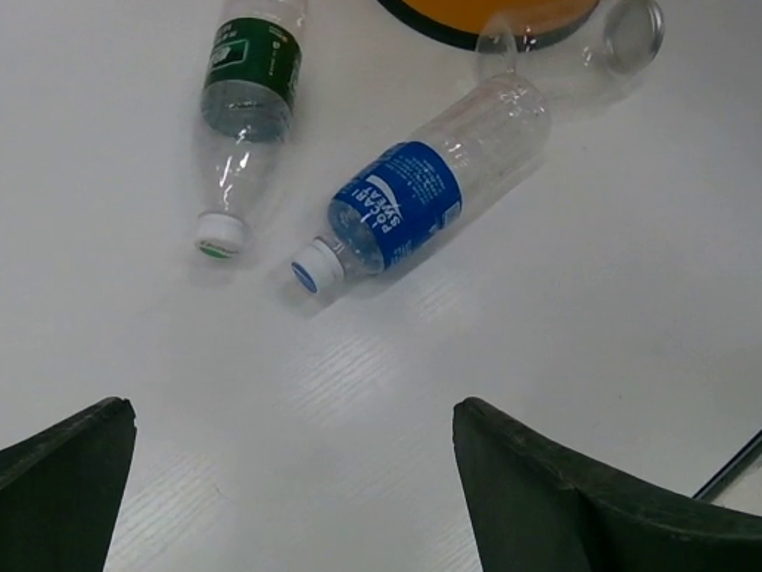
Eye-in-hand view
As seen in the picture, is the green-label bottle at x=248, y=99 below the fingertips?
No.

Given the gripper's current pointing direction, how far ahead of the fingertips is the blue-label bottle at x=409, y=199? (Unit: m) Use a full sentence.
The along-axis distance from the fingertips to the blue-label bottle at x=409, y=199 works out to 0.210 meters.

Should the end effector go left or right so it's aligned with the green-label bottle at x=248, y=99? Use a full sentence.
The lateral correction needed for the green-label bottle at x=248, y=99 is to the left.

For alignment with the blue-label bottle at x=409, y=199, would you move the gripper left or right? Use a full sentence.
Horizontally, the blue-label bottle at x=409, y=199 is offset from the gripper to the right.

